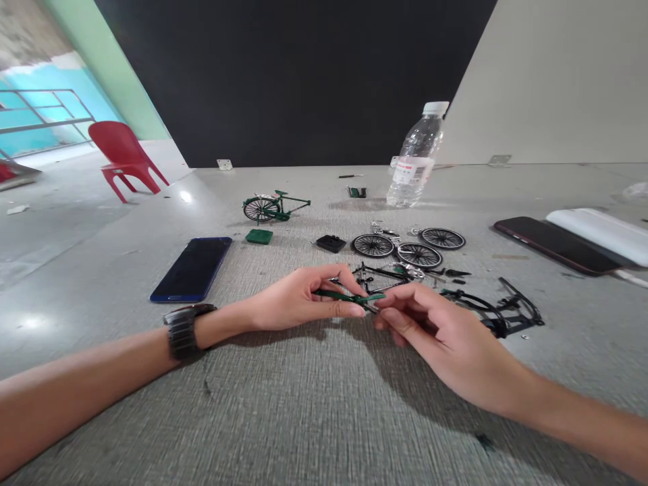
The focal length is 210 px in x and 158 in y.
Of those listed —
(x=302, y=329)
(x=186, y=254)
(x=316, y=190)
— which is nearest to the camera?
(x=302, y=329)

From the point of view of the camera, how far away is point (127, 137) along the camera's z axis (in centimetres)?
163.9

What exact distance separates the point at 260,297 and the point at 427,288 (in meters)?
0.158

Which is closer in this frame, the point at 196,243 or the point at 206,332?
the point at 206,332

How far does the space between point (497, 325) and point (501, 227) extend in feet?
0.802

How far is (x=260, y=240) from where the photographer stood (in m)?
0.353

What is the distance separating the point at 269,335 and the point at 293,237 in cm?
20.7

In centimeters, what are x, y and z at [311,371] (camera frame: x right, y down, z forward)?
(-1.3, 16.4, 20.7)

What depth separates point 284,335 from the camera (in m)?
0.234

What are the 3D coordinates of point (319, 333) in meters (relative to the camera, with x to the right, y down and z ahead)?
(-0.006, 0.133, 0.237)

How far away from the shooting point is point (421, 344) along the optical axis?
0.190 meters

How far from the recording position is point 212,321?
19.4 centimetres

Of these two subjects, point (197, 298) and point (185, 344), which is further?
point (197, 298)

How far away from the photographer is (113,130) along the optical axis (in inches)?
61.84

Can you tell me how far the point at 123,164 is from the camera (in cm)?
172.3

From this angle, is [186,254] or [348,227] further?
[348,227]

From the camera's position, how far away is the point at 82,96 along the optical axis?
2.887 meters

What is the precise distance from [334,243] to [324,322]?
15.5 centimetres

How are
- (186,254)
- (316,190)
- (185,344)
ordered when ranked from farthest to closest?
(316,190) > (186,254) > (185,344)

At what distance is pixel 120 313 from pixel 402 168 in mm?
526

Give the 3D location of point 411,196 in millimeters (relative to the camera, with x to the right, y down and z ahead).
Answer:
(180, -130, 454)

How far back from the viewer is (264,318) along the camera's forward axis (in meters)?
0.196

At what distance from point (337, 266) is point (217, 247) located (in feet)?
0.744
